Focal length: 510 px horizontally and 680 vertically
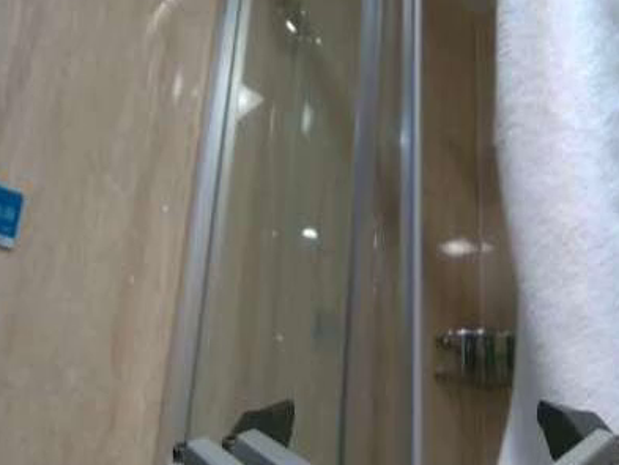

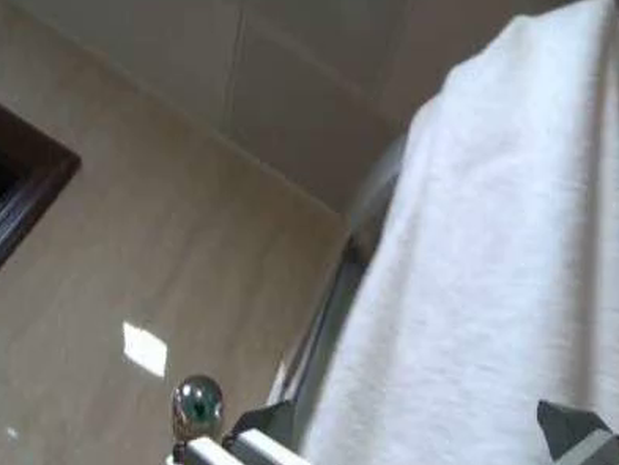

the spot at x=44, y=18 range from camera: 130.9 cm.
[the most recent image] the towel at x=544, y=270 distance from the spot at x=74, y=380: 89.3 cm.
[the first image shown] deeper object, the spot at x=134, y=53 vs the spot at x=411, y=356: The spot at x=134, y=53.
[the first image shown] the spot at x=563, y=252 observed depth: 40.6 cm.
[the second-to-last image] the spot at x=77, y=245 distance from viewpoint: 81.4 cm.
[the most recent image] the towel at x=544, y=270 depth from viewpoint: 26.8 cm.
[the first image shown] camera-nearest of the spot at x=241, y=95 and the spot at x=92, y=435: The spot at x=92, y=435.
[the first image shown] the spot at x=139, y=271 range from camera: 86.0 cm.
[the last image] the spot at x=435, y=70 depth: 93.4 cm.
